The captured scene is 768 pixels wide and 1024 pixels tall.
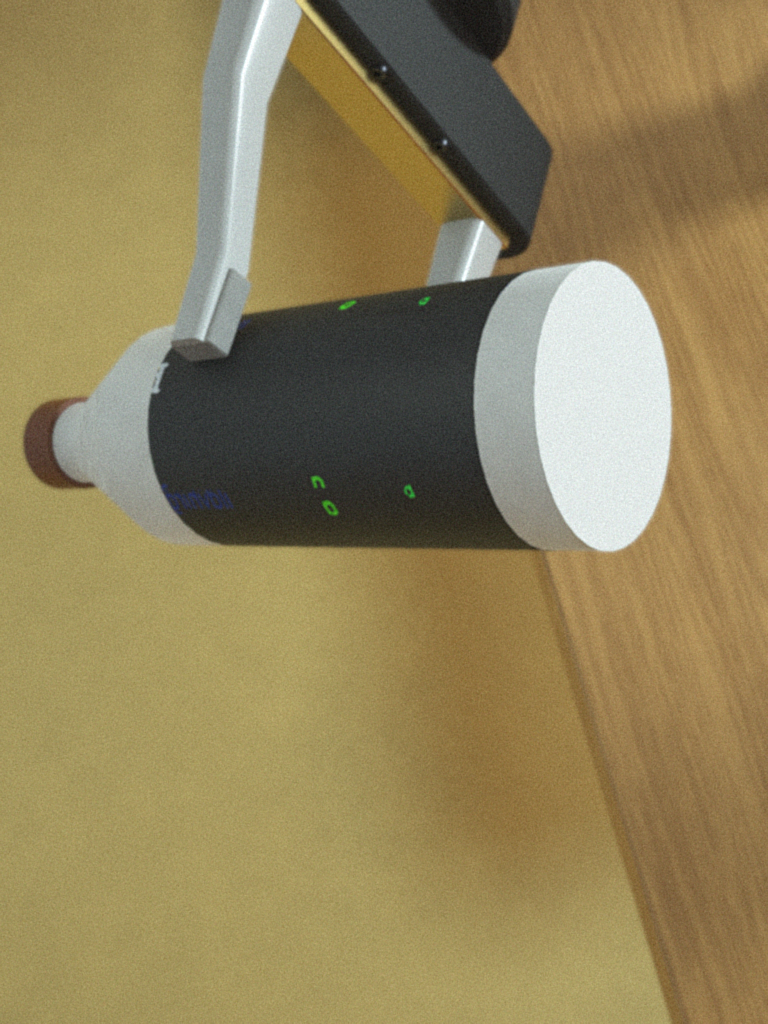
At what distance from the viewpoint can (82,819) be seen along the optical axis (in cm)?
142.4

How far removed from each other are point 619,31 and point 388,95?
379 millimetres

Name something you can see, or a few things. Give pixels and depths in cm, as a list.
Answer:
- bottle (388,422): 27.3 cm

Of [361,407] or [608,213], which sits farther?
[608,213]

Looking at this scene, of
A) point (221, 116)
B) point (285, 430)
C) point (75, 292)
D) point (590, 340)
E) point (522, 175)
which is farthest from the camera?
point (75, 292)

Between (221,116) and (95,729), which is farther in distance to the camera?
(95,729)

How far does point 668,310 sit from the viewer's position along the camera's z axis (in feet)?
2.08

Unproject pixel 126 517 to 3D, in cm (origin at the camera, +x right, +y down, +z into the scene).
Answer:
(-32.8, 0.7, 153.4)

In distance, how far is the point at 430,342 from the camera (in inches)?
10.59

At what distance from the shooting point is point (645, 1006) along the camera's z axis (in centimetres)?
136.5

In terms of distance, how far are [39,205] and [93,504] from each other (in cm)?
44.7

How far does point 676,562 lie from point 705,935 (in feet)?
0.57

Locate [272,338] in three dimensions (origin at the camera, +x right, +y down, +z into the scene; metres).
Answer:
(-0.028, -0.044, 0.304)

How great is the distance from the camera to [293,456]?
29.2 centimetres

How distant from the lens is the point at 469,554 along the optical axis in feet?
4.99

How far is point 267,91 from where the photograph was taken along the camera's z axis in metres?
0.32

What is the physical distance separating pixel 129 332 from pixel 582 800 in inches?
33.05

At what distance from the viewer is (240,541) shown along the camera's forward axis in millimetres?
333
